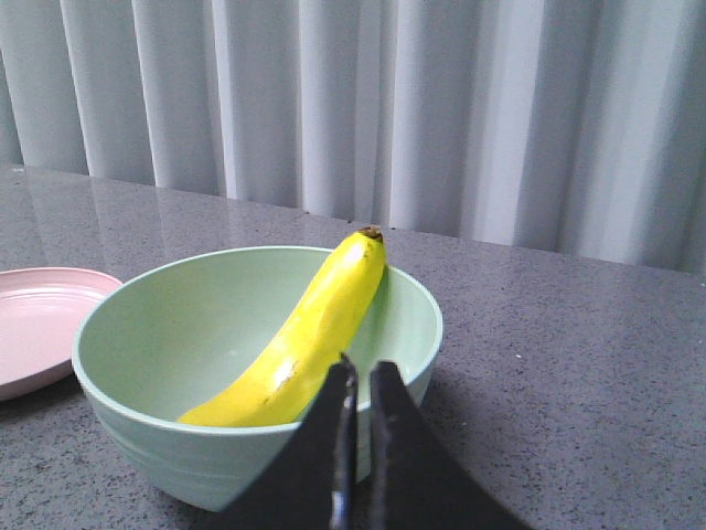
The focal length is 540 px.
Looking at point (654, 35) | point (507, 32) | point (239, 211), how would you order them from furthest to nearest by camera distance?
point (239, 211) > point (507, 32) > point (654, 35)

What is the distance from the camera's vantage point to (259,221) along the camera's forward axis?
72.7cm

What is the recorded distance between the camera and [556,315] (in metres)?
0.501

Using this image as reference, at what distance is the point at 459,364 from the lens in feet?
1.384

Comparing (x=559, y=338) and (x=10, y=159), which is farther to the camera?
(x=10, y=159)

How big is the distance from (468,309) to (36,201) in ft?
2.109

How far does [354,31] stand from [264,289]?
41.0 cm

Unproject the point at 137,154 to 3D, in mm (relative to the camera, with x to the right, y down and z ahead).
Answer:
(-353, -159, 871)

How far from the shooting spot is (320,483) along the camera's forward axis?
0.072 m

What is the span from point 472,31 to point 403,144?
148 mm

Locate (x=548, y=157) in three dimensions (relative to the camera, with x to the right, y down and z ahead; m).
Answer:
(0.220, -0.111, 0.625)

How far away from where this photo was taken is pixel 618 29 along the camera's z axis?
0.565 meters

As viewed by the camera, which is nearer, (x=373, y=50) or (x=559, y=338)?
(x=559, y=338)

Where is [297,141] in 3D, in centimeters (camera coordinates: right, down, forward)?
(-8.3, -15.5, 75.0)

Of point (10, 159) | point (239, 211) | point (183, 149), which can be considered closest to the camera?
point (239, 211)

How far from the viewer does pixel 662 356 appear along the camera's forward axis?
440mm

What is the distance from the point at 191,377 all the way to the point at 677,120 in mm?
528

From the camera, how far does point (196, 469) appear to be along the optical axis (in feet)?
0.728

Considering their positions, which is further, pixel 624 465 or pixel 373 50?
pixel 373 50

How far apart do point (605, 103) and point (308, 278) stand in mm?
414

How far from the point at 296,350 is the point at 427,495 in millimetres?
261

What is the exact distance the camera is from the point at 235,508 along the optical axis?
67 millimetres

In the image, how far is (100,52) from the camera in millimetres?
814
